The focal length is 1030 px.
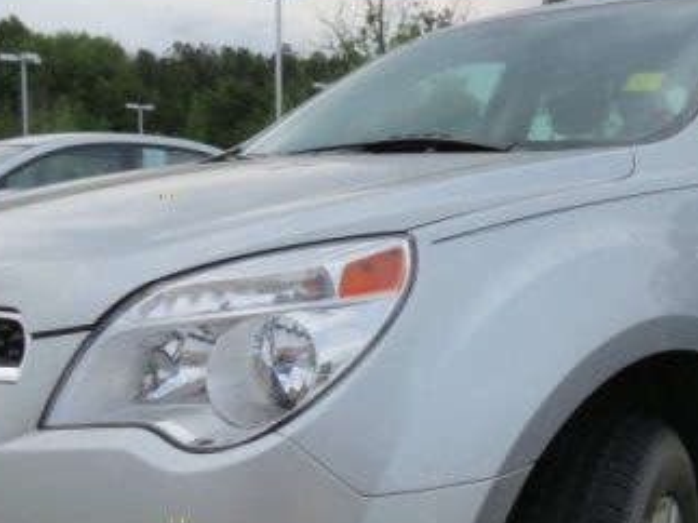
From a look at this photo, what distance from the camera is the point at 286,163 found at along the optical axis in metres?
2.46

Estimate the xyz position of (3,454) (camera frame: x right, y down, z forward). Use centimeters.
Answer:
(-47, 26, 144)

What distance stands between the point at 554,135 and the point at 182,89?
74199 mm

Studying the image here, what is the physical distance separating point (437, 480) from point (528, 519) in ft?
0.88

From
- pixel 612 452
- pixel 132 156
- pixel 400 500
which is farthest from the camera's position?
pixel 132 156

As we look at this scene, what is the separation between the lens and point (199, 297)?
4.95 feet

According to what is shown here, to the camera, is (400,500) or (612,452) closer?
(400,500)

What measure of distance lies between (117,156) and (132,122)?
67.8 m

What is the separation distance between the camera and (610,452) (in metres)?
1.71

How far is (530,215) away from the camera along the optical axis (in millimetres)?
1724

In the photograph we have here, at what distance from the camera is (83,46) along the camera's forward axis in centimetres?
8110

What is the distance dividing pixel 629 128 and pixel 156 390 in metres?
1.31

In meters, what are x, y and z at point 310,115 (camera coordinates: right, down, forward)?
(-0.11, -0.44, 3.14)

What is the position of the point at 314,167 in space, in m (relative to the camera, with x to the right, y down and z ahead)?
(-0.07, -0.21, 2.28)

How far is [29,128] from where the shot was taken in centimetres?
5278

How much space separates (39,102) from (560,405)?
68930 millimetres

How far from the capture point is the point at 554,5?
3.05m

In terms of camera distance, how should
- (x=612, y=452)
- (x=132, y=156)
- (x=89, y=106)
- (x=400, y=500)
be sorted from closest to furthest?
(x=400, y=500) → (x=612, y=452) → (x=132, y=156) → (x=89, y=106)

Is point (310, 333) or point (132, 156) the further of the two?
point (132, 156)

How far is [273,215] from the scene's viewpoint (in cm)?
169

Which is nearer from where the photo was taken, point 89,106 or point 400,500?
point 400,500

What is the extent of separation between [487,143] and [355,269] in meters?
0.91

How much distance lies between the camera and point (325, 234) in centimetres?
159
